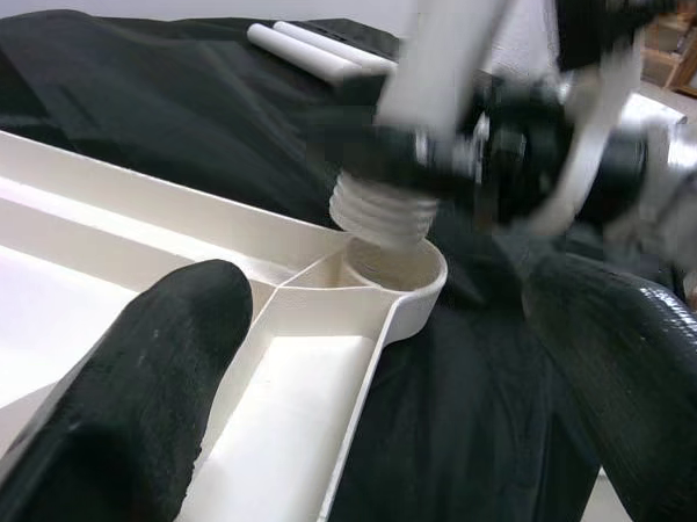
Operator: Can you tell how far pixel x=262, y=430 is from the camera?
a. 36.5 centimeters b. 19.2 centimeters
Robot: b
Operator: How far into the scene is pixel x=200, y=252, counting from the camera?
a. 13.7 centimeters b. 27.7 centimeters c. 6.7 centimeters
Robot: b
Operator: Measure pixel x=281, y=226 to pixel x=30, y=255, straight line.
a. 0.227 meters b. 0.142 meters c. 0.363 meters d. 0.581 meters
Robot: b
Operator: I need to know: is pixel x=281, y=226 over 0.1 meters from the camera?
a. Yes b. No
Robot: a
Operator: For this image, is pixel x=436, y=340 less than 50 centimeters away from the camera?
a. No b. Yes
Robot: b
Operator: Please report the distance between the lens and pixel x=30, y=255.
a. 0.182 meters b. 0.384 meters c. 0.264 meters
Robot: c
